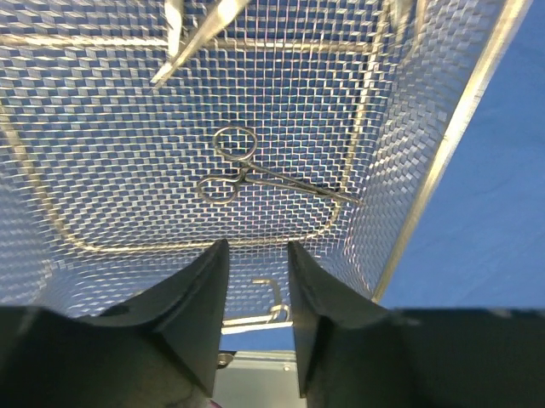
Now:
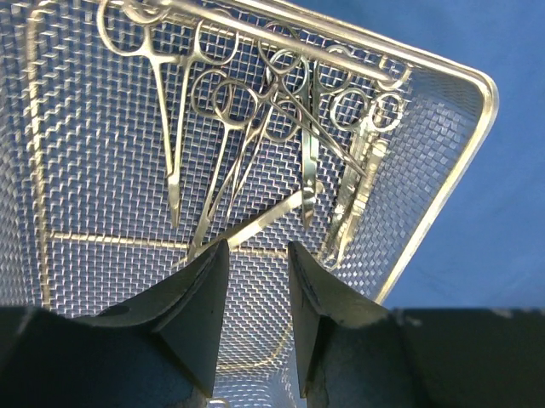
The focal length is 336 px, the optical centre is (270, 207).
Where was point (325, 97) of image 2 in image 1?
out of view
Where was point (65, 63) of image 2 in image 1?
out of view
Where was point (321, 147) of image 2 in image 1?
out of view
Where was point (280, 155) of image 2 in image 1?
out of view
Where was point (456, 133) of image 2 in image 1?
out of view
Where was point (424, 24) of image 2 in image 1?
out of view
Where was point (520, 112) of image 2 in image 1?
out of view
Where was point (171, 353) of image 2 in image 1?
on the gripper
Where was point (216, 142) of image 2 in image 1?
out of view
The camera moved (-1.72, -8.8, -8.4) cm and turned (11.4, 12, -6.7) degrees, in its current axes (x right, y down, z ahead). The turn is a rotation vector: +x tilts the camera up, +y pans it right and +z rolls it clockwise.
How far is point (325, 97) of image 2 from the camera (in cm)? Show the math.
Match in image 1: out of view, so can't triangulate
Depth ≈ 21.4 cm
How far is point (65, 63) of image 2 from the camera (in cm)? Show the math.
Match in image 1: out of view, so can't triangulate
Depth ≈ 17.4 cm
